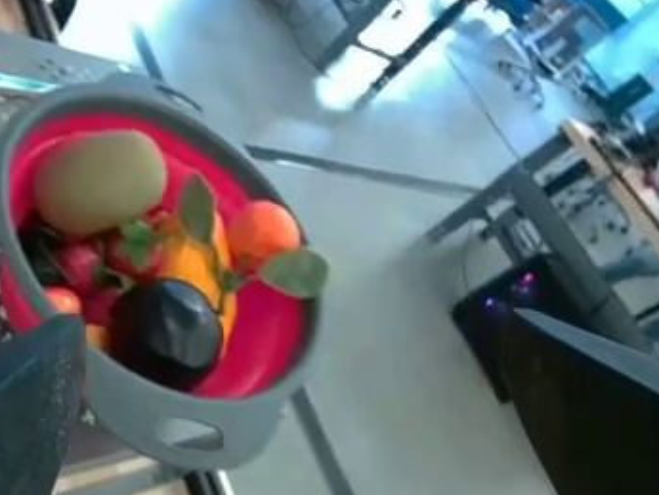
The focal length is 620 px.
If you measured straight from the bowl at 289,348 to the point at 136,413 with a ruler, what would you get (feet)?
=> 0.4 ft.
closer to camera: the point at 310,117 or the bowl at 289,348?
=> The bowl at 289,348.
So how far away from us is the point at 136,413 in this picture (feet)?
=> 0.8 ft.
